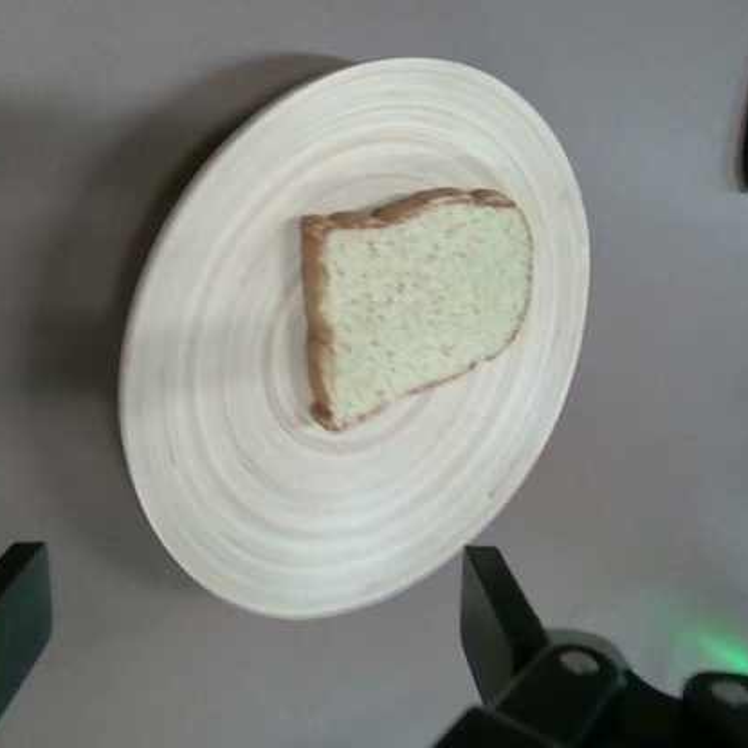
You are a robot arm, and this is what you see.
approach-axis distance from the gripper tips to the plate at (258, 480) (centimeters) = 20.3
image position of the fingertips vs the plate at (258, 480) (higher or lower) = lower
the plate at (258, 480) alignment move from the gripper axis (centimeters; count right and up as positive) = [-1.2, -3.9]
